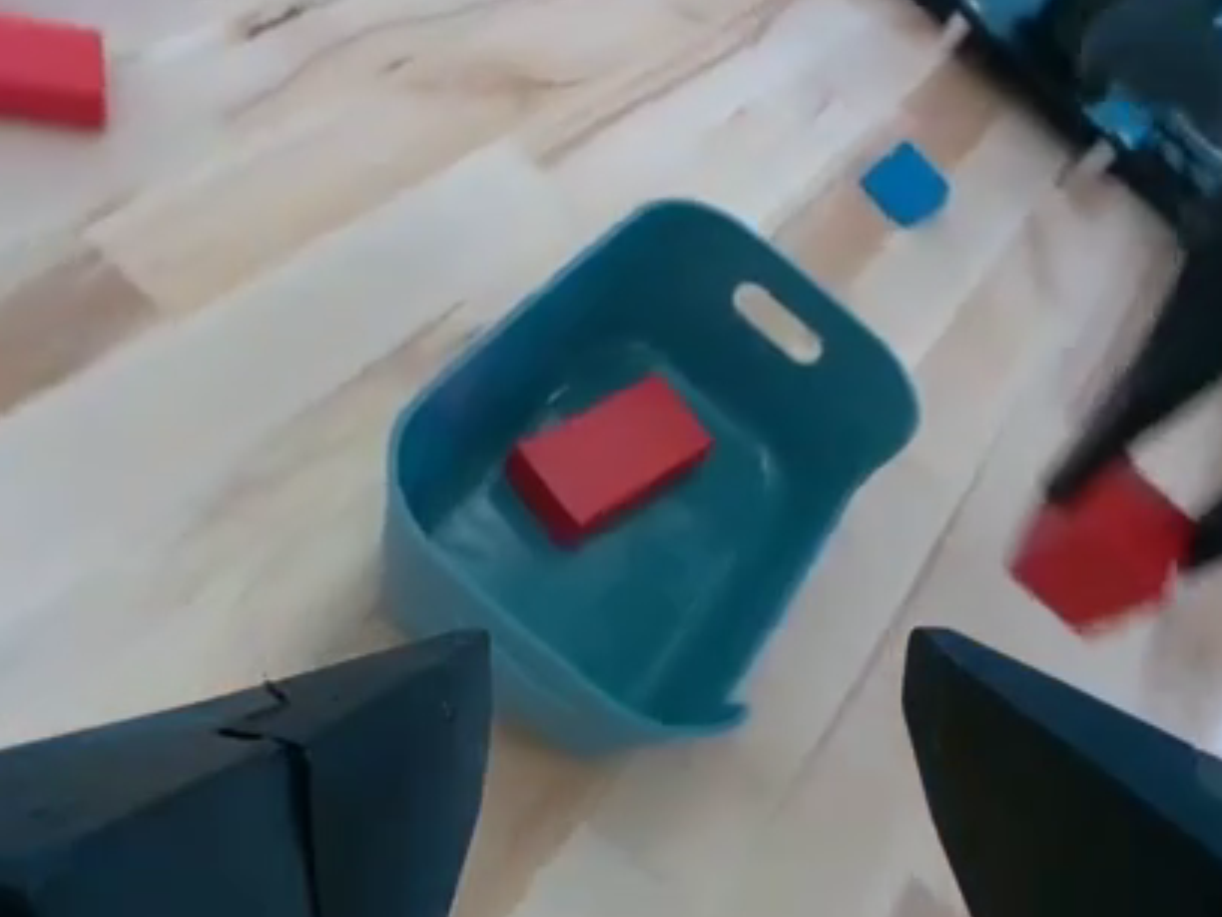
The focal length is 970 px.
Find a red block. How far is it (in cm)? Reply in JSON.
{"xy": [609, 454], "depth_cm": 29.0}
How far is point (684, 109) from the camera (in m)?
0.416
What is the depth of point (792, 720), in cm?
29.2
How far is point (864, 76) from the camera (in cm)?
49.0
